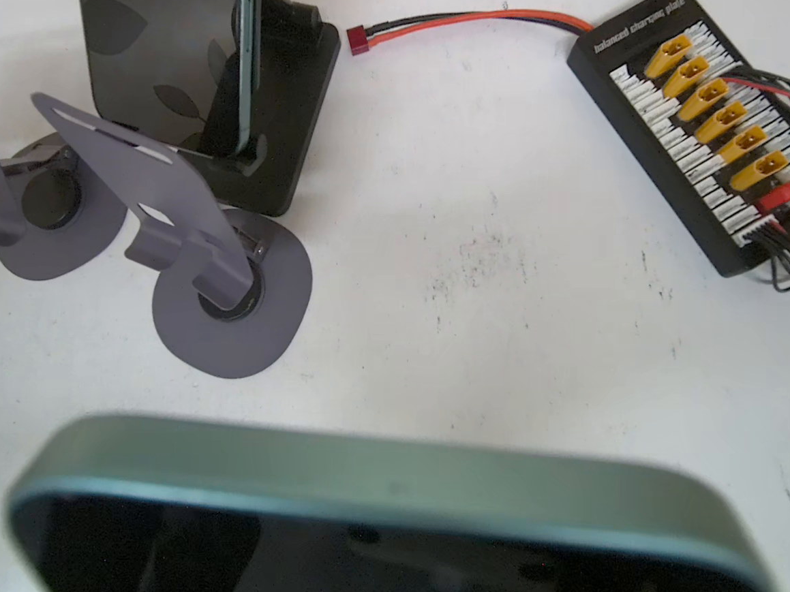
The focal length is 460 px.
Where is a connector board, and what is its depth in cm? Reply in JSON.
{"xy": [726, 155], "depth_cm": 23.0}
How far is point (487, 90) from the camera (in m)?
0.270
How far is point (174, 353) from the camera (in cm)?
24.7
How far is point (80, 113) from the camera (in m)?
0.159
